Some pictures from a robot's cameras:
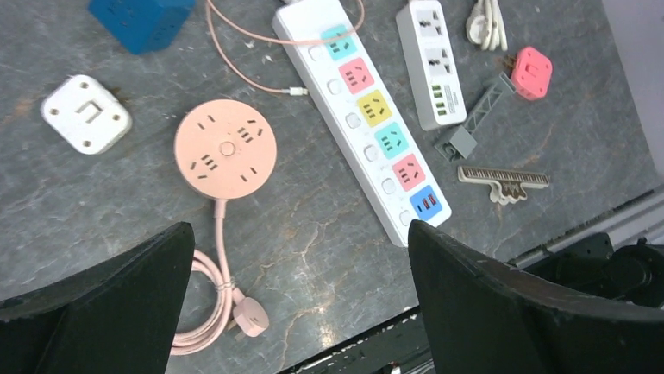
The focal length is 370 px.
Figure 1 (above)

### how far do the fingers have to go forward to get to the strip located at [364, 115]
245 mm

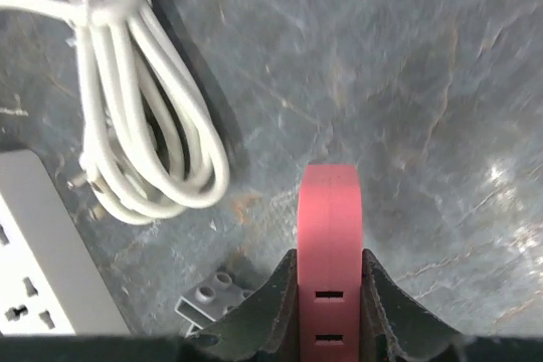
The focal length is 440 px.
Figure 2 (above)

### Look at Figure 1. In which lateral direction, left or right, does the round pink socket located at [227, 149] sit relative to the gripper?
left

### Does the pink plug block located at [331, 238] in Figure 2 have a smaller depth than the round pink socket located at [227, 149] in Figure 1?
yes

